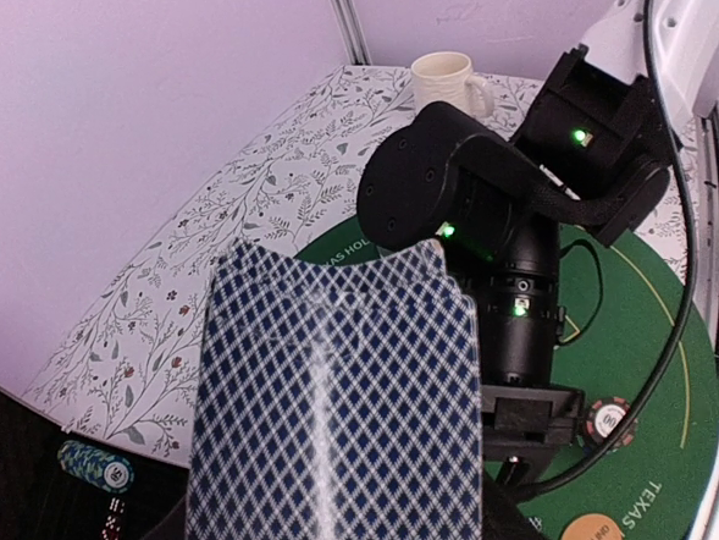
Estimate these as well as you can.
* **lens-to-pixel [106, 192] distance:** 519 millimetres
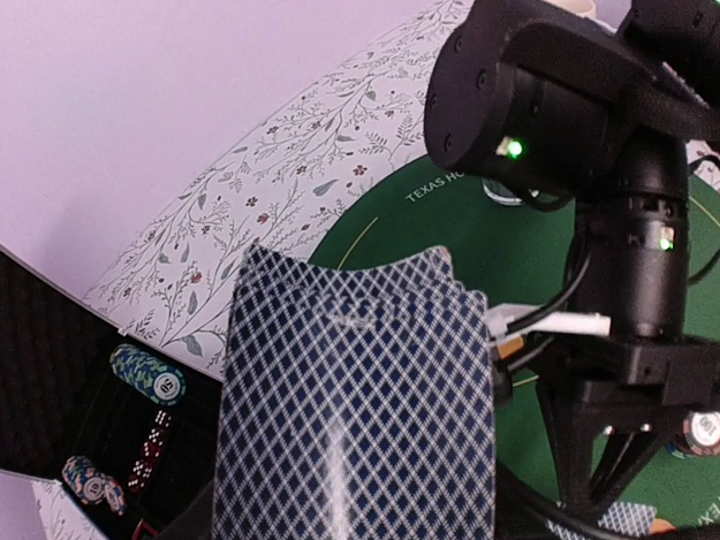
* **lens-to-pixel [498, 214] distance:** 351 millimetres
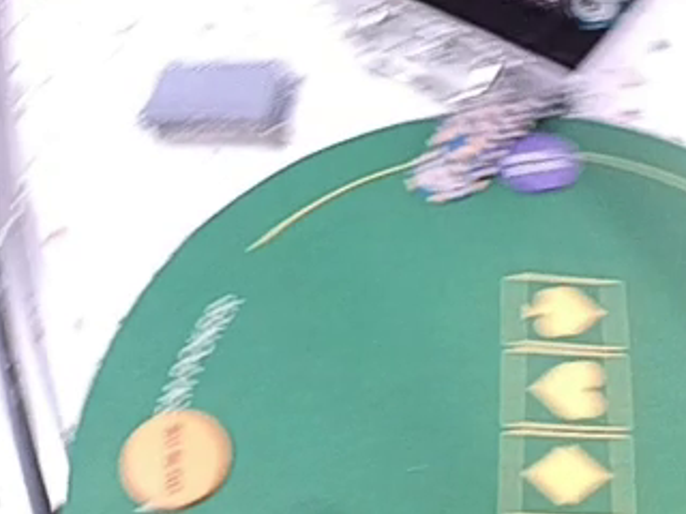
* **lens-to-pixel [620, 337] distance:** 358 millimetres
